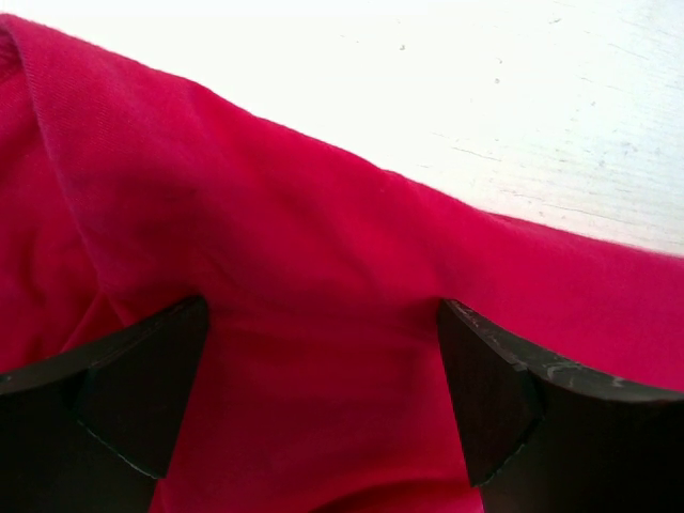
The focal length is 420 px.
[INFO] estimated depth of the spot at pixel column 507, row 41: 168 millimetres.
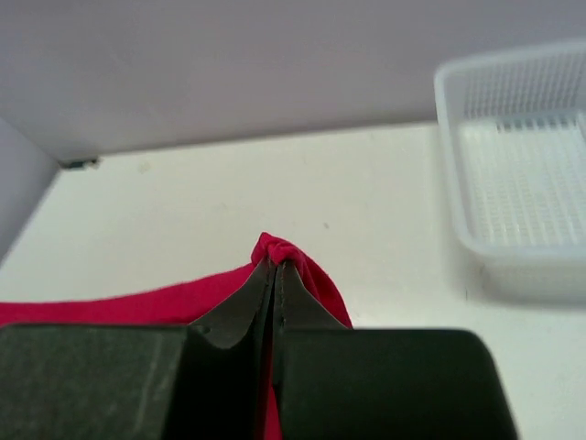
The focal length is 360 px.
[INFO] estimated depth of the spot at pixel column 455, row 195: 440 millimetres.
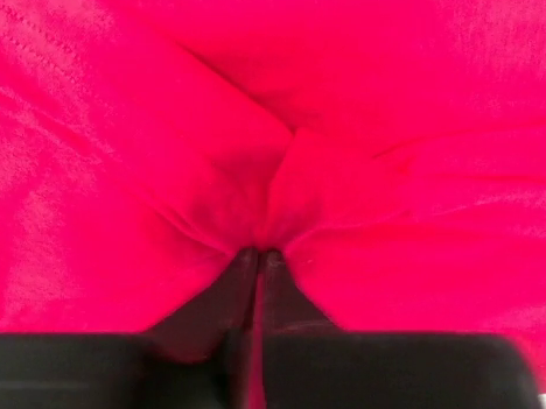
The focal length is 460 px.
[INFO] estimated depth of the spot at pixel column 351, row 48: 139 millimetres.
